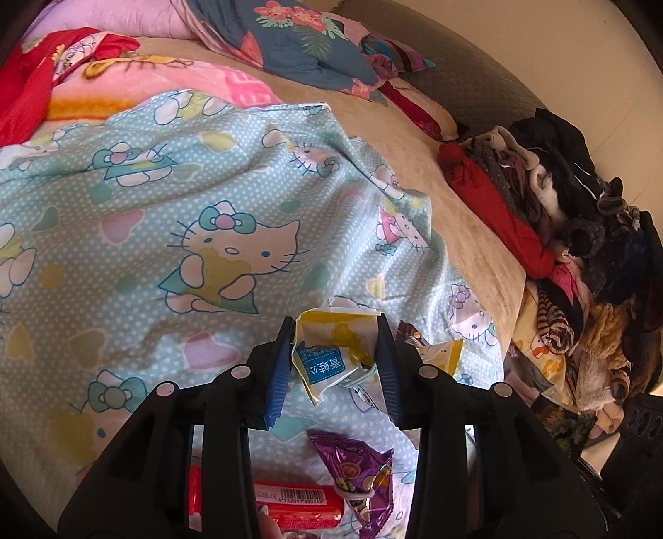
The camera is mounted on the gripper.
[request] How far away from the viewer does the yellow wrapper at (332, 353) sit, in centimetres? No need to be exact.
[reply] 11
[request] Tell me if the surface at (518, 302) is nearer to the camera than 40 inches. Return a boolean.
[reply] True
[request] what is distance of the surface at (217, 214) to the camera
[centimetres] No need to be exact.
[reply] 19
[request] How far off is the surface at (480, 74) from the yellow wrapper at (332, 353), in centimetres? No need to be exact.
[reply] 160
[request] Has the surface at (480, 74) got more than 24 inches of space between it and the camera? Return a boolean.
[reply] True
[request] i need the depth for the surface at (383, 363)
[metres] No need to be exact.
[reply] 0.10
